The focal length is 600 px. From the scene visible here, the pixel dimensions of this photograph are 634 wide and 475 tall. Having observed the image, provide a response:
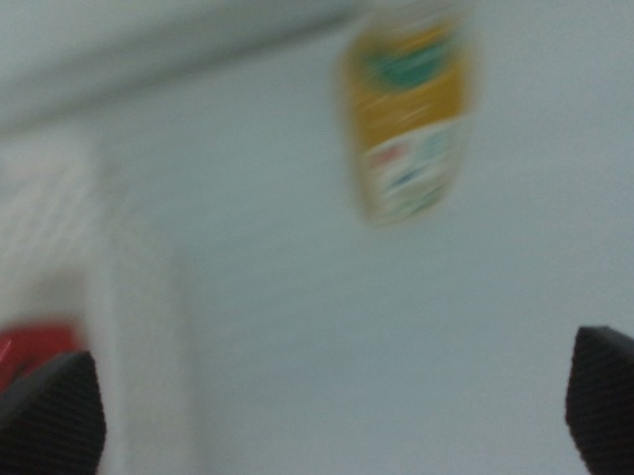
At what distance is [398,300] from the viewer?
0.412m

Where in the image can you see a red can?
(32,356)

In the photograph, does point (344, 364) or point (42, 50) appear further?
point (42, 50)

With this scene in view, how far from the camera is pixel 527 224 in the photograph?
0.410 meters

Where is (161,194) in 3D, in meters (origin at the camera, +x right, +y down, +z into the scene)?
(-0.123, -0.034, 0.474)

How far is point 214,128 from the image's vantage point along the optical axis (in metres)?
0.484

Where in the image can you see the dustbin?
[136,318]

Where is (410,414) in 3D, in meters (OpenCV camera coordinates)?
(0.061, 0.116, 0.390)

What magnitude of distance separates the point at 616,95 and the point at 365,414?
284mm

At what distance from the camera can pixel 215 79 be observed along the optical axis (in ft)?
1.643

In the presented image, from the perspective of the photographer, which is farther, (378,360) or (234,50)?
(234,50)

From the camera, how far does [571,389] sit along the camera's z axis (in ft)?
0.390

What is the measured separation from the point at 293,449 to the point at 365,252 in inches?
5.60

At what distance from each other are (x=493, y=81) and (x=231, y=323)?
26.3cm

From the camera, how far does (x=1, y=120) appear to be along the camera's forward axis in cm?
52.8

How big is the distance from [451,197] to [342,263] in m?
0.090

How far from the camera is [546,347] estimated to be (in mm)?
386

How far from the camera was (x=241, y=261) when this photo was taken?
0.443 metres

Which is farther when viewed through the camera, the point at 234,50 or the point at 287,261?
the point at 234,50
